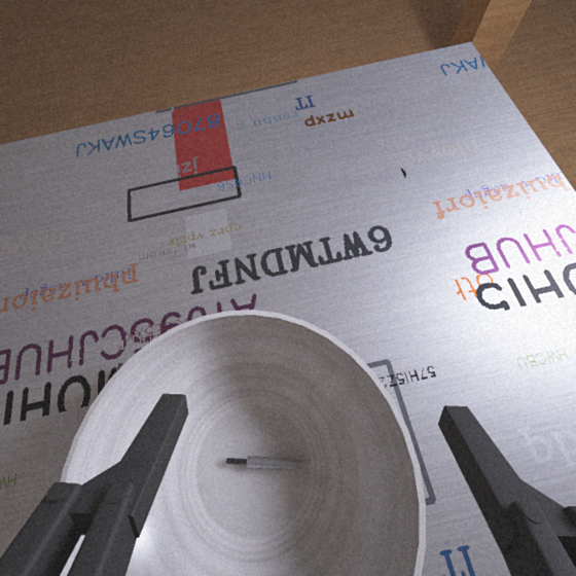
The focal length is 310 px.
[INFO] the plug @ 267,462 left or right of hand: left
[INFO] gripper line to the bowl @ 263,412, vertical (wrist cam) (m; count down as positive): 0.080
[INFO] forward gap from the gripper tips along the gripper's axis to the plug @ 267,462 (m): 0.045
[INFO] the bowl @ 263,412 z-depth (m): 0.213
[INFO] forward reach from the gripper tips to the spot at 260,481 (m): 0.041
